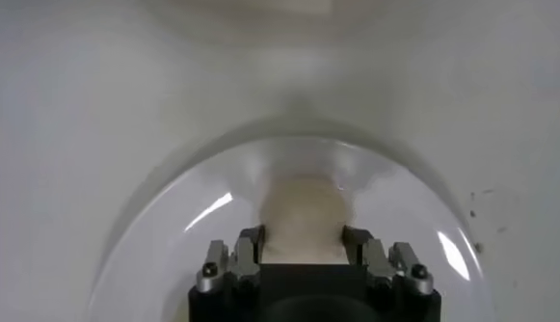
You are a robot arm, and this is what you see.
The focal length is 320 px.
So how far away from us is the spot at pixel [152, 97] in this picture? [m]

0.259

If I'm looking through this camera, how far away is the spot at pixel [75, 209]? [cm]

25.3

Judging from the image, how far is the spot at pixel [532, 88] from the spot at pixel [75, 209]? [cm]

40.3

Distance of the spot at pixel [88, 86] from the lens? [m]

0.252

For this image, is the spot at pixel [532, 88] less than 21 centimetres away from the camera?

no

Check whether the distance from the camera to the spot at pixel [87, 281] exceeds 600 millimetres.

no

